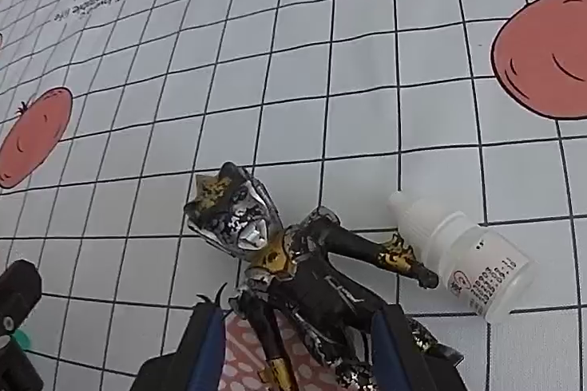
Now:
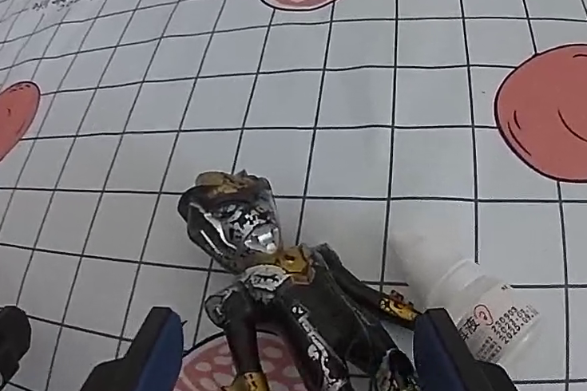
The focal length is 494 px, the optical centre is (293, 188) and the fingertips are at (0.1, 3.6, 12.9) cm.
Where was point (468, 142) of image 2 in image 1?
[469, 92]
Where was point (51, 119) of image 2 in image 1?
[85, 119]
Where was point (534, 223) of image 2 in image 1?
[536, 160]
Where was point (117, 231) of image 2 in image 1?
[157, 211]
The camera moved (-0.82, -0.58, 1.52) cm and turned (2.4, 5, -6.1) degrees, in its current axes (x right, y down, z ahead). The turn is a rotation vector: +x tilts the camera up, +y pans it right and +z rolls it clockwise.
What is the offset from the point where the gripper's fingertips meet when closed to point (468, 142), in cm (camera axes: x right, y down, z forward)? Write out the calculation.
Same point in image 1: (469, 92)
Lens distortion: large, but it mostly cancels out here
With the camera's turn undone = (469, 92) rotated by (-2.4, -5, 6.1) degrees = (429, 132)
Parallax in x = 429 − 468 = -39 px
Pixels from centre = 429 − 293 = 136 px
Depth = (focal length × move right − pixels from centre × move ahead) / parallax = (494 × (-0.82) − 136 × 1.52) / (-39) = (-405.08 − 206.72) / (-39) = -611.8 / (-39) = 15.7 cm
Right of the camera ≈ 5.8 cm
Down from the camera ≈ -1.5 cm
Offset = (right, down, depth) − fingertips = (5.8, -1.5, 15.7) − (0.1, 3.6, 12.9) = (5.7, -5.1, 2.8) cm
Would the fingertips close on that exact spot? no
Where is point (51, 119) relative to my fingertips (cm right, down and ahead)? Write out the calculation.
Same point in image 1: (85, 119)
Lens distortion: too large to triangulate
Depth ≈ 23.0 cm
Right of the camera ≈ -12.4 cm
Down from the camera ≈ -3.6 cm
Offset = (right, down, depth) − fingertips = (-12.4, -3.6, 23.0) − (0.1, 3.6, 12.9) = (-12.5, -7.2, 10.1) cm
Would the fingertips close on that exact spot? no
